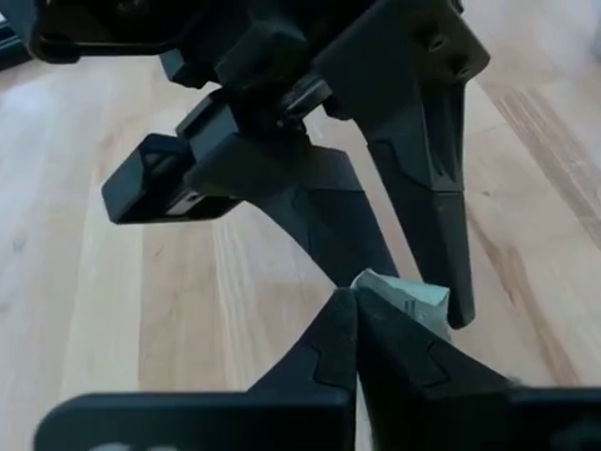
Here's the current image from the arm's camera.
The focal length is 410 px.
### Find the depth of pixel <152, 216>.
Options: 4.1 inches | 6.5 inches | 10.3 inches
6.5 inches

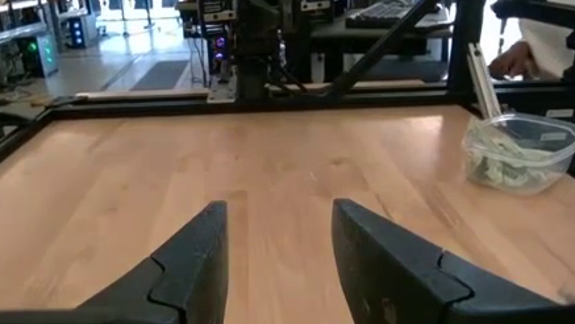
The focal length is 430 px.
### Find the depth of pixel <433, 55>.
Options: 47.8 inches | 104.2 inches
47.8 inches

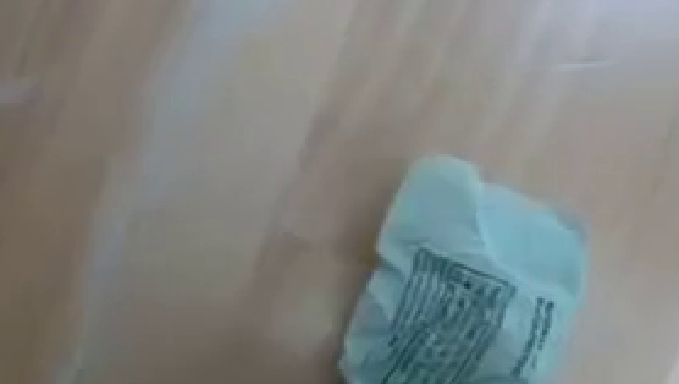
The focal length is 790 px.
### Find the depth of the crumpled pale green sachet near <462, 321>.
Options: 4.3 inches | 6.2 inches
4.3 inches

